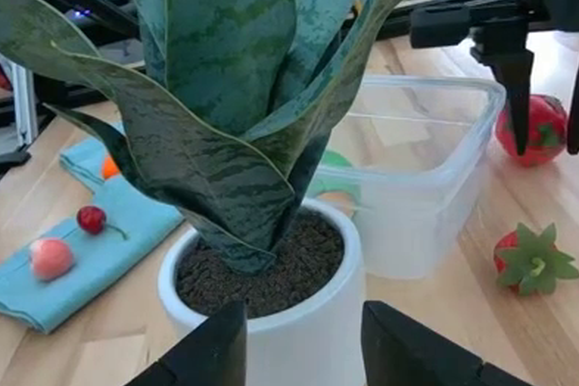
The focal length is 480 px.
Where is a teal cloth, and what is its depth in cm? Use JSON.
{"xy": [28, 299], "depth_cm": 34.5}
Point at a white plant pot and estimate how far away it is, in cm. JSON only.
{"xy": [304, 339], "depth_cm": 19.1}
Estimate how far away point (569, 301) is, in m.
0.254
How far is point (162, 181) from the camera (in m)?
0.166
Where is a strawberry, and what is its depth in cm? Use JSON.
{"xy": [532, 264], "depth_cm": 25.5}
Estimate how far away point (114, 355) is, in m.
0.294
